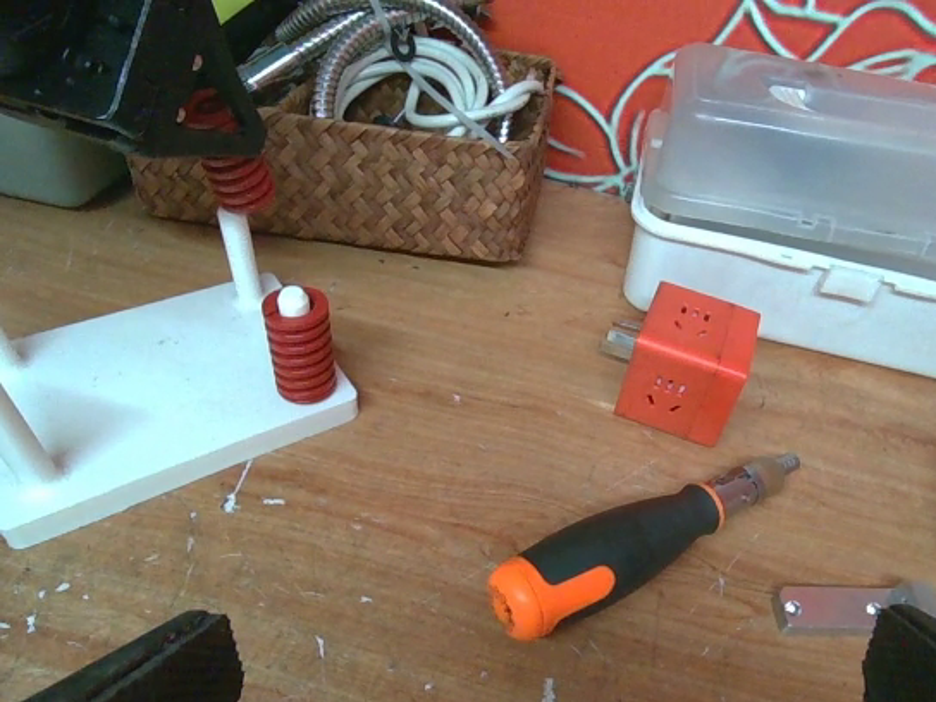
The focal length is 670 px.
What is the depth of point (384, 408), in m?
0.362
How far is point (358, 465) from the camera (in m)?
0.334
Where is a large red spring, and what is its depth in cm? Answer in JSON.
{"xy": [300, 343], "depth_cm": 30.8}
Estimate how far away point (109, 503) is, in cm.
29.1
